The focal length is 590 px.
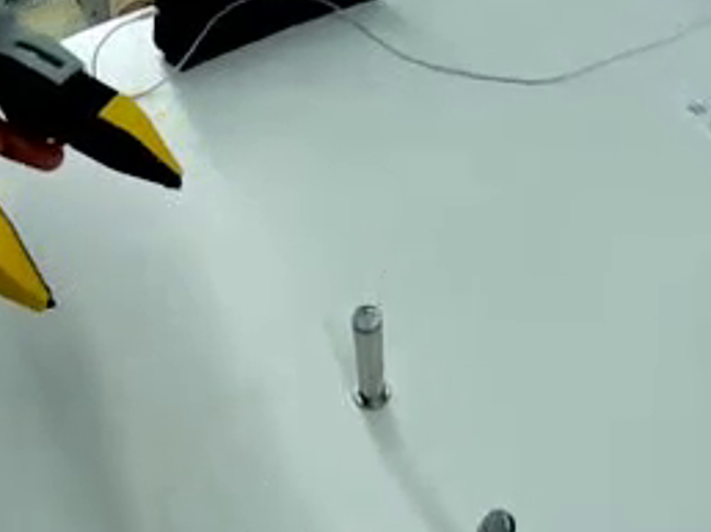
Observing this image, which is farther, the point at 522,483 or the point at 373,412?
the point at 373,412

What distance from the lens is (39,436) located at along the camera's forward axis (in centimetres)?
24.8

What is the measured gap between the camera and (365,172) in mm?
367

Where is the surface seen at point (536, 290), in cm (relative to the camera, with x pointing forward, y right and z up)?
(29.3, 9.4, -1.1)

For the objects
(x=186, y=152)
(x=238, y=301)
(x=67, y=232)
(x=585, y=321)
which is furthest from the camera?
(x=186, y=152)

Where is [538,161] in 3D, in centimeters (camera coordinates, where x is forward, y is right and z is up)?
(36.6, 12.1, 7.1)

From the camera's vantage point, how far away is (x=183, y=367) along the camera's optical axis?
27.3 centimetres

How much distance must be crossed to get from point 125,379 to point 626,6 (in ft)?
2.04

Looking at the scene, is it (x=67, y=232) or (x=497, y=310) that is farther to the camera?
(x=67, y=232)

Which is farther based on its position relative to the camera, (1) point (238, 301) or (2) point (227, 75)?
(2) point (227, 75)

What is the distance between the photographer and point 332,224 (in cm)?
33.5

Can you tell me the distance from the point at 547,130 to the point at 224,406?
0.945 feet

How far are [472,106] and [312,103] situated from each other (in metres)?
0.12

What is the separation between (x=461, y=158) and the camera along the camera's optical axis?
1.219 ft

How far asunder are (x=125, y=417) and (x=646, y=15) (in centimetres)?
63.3

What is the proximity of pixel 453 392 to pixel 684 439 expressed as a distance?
0.11 metres

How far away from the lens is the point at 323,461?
23.6 cm

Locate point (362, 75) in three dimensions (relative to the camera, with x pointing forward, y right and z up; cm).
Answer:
(45.6, 0.7, 15.5)

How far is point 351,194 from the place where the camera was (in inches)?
13.87

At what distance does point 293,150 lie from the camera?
0.39 metres

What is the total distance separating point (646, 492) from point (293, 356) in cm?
17.6

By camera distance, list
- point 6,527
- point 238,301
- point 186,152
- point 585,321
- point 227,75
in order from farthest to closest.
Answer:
point 227,75
point 186,152
point 238,301
point 585,321
point 6,527

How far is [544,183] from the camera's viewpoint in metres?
0.35
